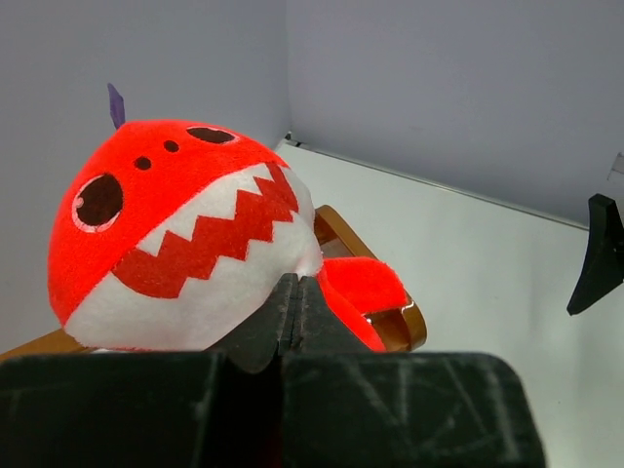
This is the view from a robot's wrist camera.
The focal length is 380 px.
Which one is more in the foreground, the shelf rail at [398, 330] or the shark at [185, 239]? shark
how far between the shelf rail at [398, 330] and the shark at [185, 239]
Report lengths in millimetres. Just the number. 128
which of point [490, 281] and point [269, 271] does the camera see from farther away point [490, 281]
